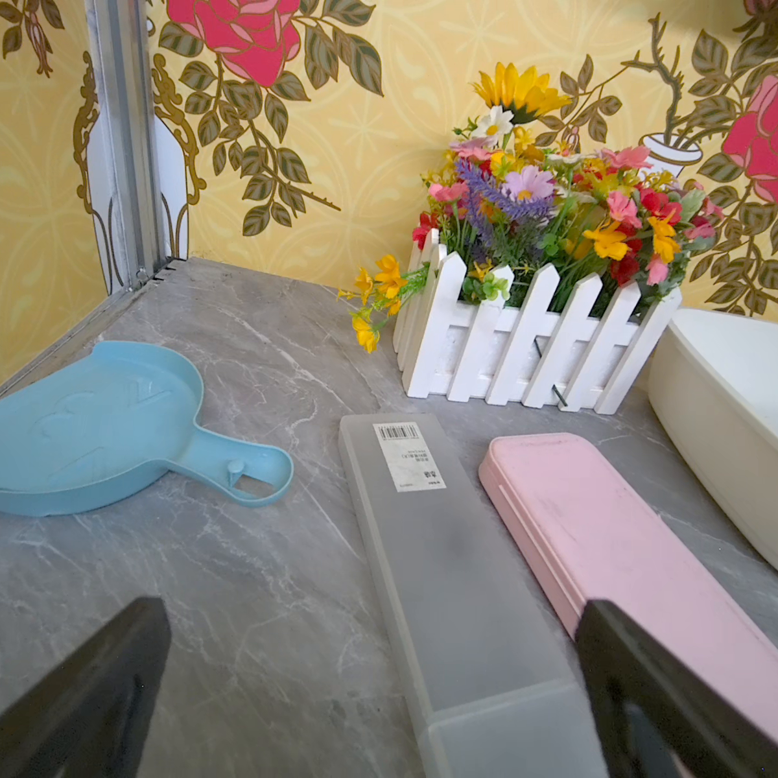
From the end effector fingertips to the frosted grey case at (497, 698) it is five inches.
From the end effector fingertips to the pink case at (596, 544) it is eight inches.
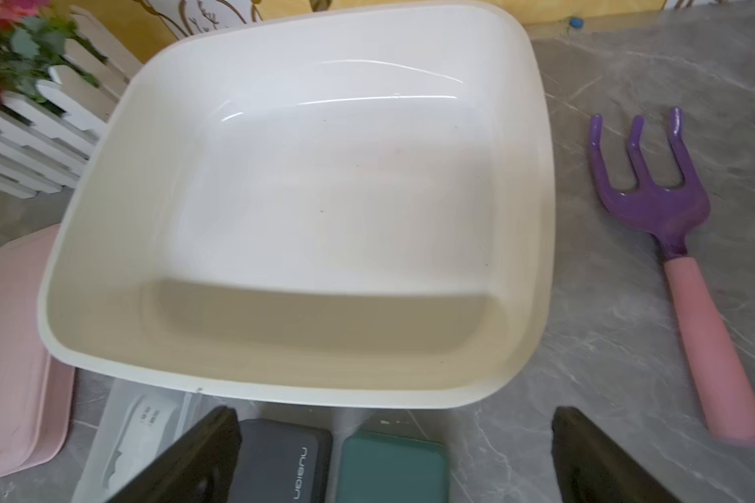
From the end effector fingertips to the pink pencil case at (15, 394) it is fifteen inches.
